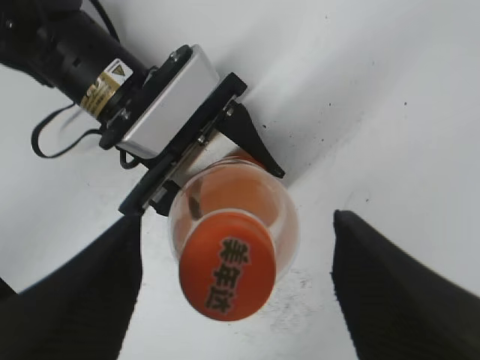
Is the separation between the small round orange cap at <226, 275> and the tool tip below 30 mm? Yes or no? yes
